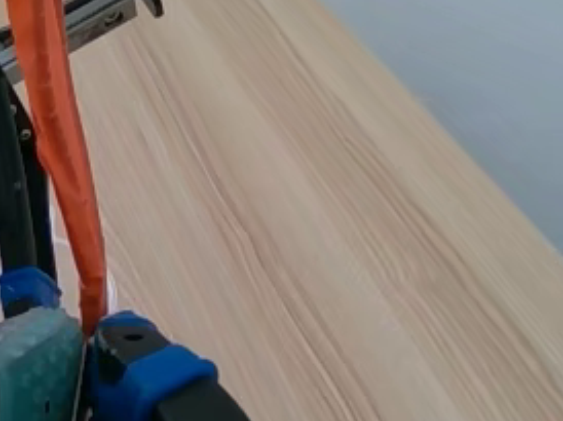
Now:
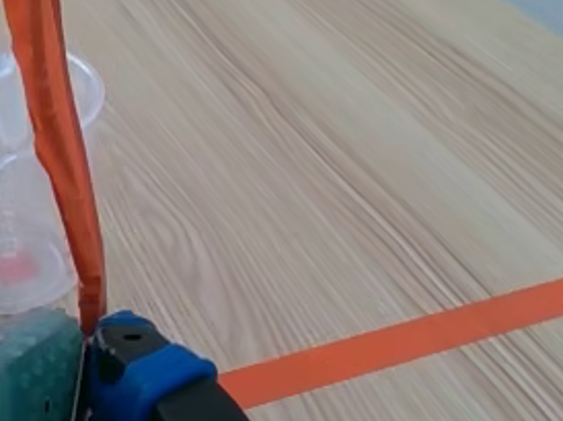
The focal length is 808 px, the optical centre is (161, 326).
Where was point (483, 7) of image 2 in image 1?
[450, 163]
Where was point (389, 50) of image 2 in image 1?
[362, 203]
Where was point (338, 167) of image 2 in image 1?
[302, 325]
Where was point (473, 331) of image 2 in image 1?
out of view
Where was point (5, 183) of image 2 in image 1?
hidden
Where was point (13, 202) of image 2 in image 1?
hidden
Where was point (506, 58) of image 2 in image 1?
[459, 222]
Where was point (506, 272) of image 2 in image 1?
out of view
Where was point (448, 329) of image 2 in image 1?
out of view
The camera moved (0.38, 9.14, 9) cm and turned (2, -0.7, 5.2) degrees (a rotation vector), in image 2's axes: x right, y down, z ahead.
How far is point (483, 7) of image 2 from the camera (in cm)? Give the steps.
Match in image 1: (450, 163)
Lens distortion: small
Without the rotation = (450, 163) rotated by (-2, 0.7, -5.2) degrees = (444, 166)
Disparity in y = 166 - 7 = 159 px
Pixels from centre = 166 - 326 = -160 px
Depth = (focal length × move down - pixels from centre × move ahead) / disparity = (808 × 9.14 - (-160) × 9) / 159 = (7385.12 - (-1440)) / 159 = 8825.12 / 159 = 55.5 cm
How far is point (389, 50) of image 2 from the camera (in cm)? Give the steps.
Match in image 1: (362, 203)
Lens distortion: small
Without the rotation = (362, 203) rotated by (-2, 0.7, -5.2) degrees = (361, 213)
Disparity in y = 213 - 50 = 163 px
Pixels from centre = 213 - 326 = -113 px
Depth = (focal length × move down - pixels from centre × move ahead) / disparity = (808 × 9.14 - (-113) × 9) / 163 = (7385.12 - (-1017)) / 163 = 8402.12 / 163 = 51.5 cm
